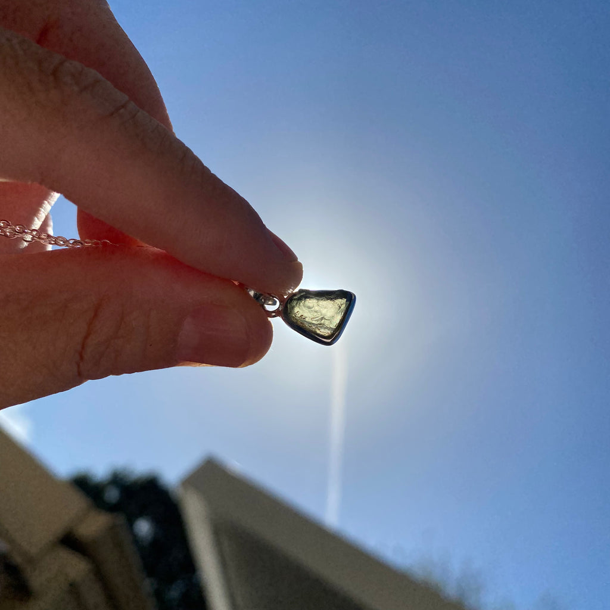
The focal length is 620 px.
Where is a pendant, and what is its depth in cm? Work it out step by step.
Pixel: (312, 311)
Endpoints: (250, 295), (349, 318)
Size in pixels = sqrt((349 - 250)**2 + (318 - 295)**2) = 102 px
Real size ~ 1.9 cm
Depth = focal length * real size / size in pixels = 620 * 1.9 / 102 = 11.5 cm
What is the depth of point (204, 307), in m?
0.100
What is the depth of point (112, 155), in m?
0.088
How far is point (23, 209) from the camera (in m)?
0.112
